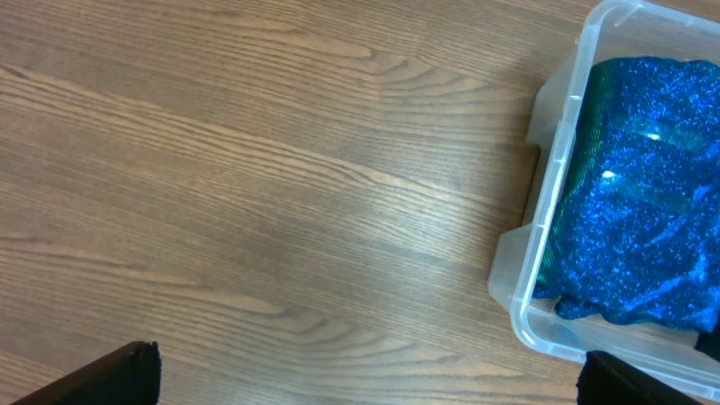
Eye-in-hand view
Operator: I need to know: is the blue cloth at (x=659, y=173) over 600 millimeters from the camera? (yes/no)
Robot: no
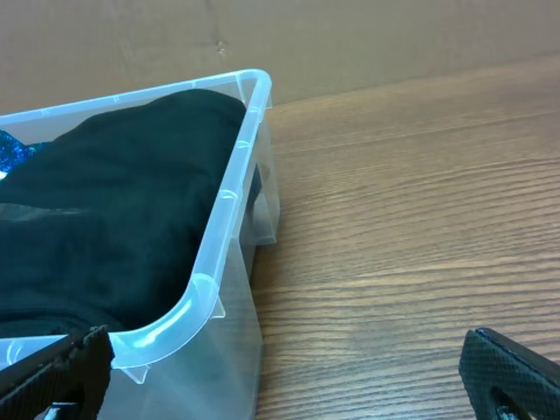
Operator: I need to know: is the point at (x=299, y=403) over 600 millimeters from the camera? (yes/no)
Robot: no
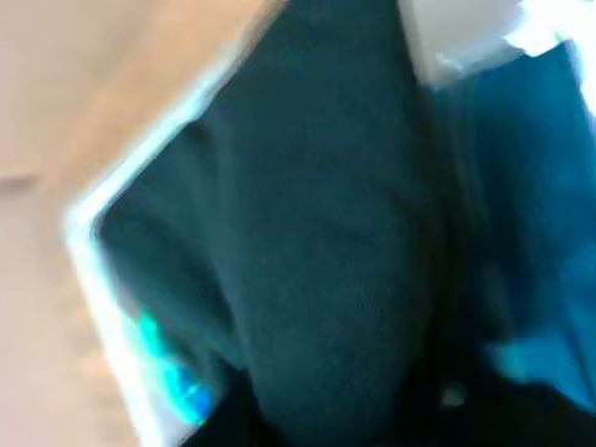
Operator: I need to know: is the point at (x=278, y=368) over 50 millimeters from the camera? (yes/no)
Robot: yes
